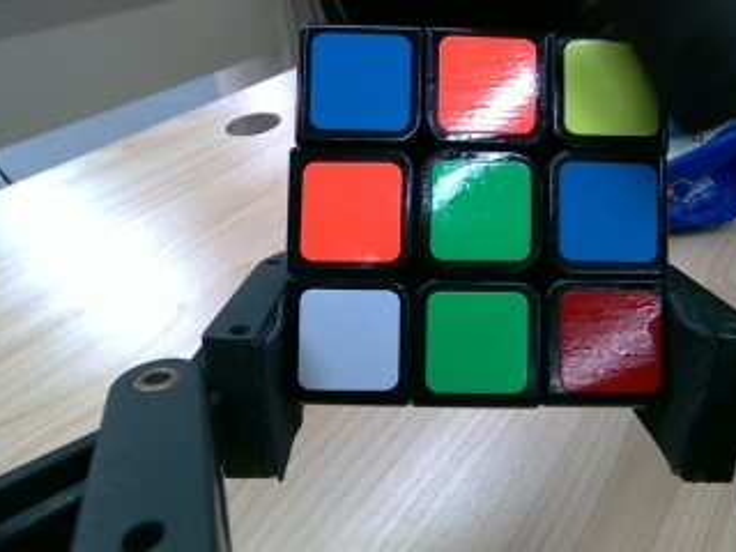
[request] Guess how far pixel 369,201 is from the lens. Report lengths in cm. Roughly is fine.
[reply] Approximately 8 cm.
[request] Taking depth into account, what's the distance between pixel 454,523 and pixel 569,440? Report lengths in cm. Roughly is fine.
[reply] Approximately 5 cm.
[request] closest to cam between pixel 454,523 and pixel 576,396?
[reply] Pixel 576,396.
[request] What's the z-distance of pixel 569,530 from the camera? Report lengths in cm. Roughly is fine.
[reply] Approximately 16 cm.
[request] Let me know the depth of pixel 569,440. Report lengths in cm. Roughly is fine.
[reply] Approximately 18 cm.
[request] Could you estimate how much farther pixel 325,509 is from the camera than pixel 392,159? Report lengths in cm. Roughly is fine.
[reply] Approximately 10 cm.
